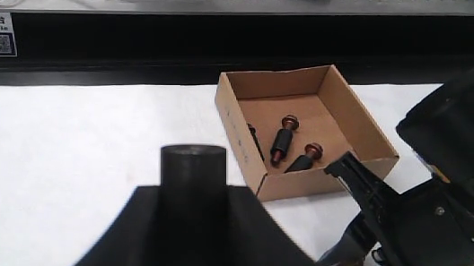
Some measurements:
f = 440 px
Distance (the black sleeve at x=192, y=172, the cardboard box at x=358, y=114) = 439 mm
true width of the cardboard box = 158 mm
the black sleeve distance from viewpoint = 106 mm
